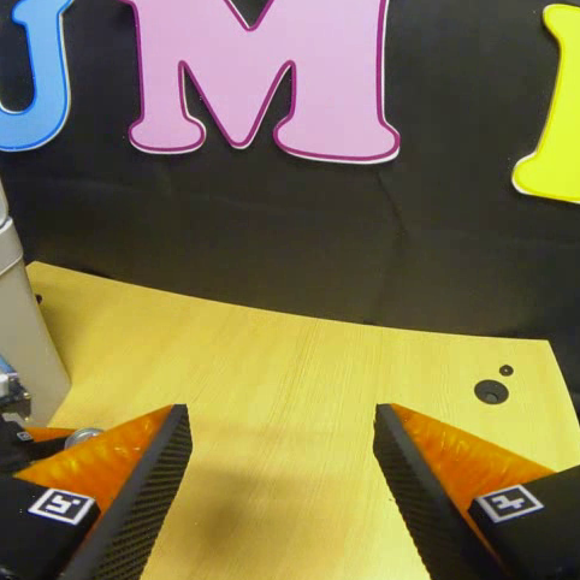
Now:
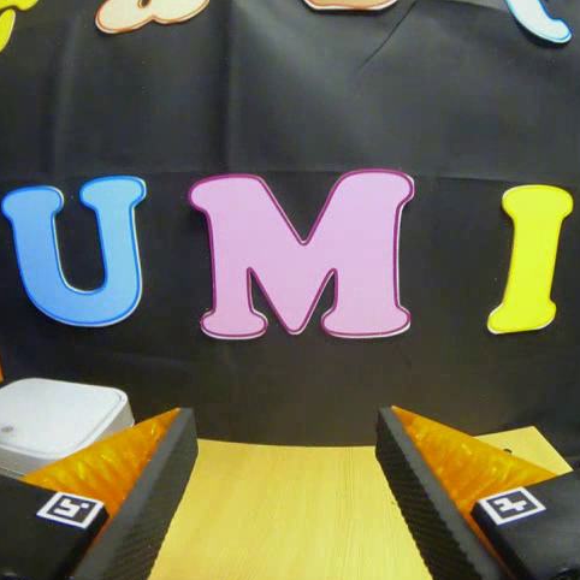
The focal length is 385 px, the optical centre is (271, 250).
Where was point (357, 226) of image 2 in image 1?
[326, 9]
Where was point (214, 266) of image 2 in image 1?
[142, 65]
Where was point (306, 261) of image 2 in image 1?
[254, 52]
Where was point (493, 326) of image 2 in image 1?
[520, 182]
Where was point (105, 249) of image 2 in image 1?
[34, 65]
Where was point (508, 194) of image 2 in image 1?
[551, 9]
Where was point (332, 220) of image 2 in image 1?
[290, 1]
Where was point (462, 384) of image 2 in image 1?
[465, 256]
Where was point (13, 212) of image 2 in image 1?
out of view
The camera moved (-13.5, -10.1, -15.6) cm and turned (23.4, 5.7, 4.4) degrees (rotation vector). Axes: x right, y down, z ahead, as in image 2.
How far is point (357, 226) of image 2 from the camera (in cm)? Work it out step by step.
In image 1: (326, 9)
Lens distortion: too large to triangulate
Depth by eye ~ 61.1 cm
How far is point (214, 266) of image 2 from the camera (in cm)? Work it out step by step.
In image 1: (142, 65)
Lens distortion: too large to triangulate
Depth by eye ~ 64.8 cm
